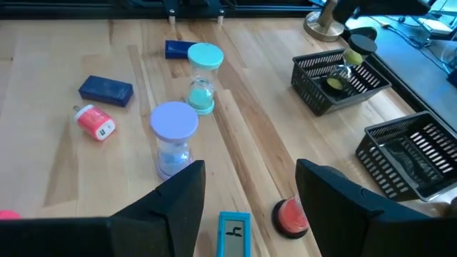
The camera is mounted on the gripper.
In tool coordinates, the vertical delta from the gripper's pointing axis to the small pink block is 96 mm down.
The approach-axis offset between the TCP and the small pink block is 77 mm.
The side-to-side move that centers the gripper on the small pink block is 223 mm left.
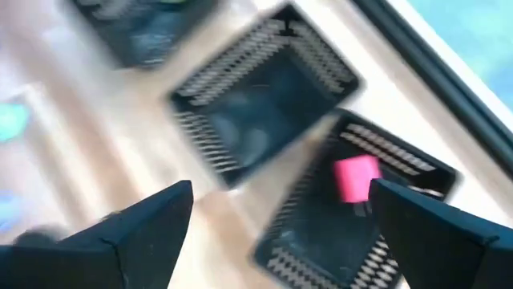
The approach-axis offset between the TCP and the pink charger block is 115 mm.
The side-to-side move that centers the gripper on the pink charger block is 75 mm right.
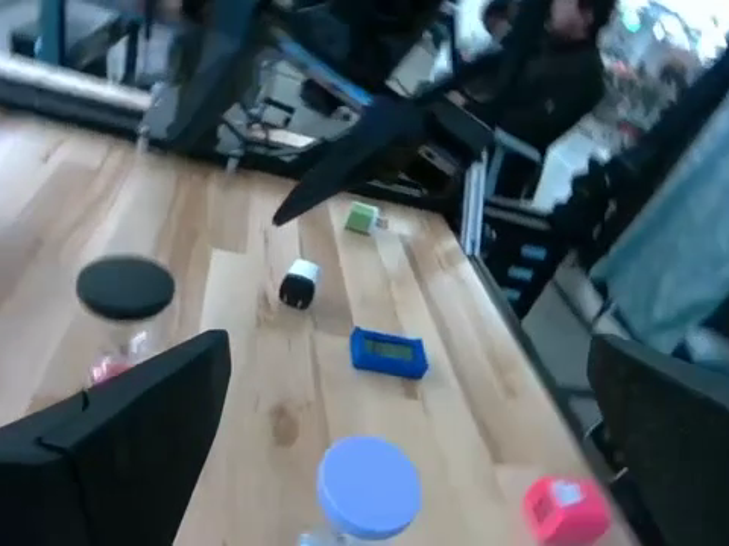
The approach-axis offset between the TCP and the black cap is 139 mm.
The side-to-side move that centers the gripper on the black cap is 133 mm left.
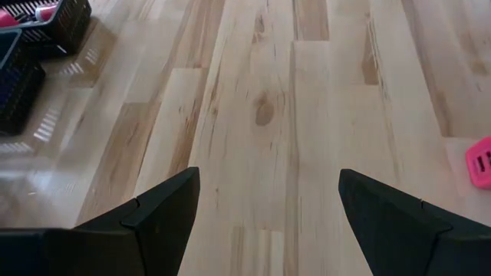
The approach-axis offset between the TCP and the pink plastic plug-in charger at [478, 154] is 78 mm.
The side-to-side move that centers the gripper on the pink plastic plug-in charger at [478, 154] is 167 mm right.
